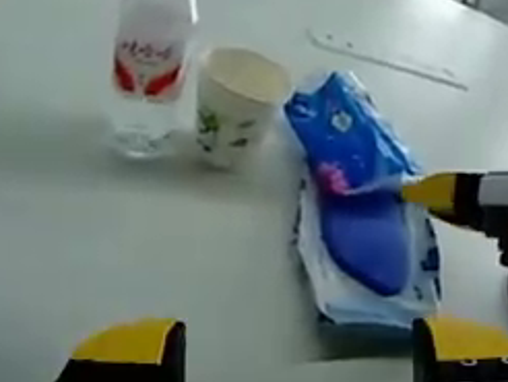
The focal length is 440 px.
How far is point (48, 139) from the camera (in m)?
0.30
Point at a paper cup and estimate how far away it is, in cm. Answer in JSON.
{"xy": [242, 89], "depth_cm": 32.6}
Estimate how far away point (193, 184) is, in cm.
32.5
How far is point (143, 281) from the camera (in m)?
0.25
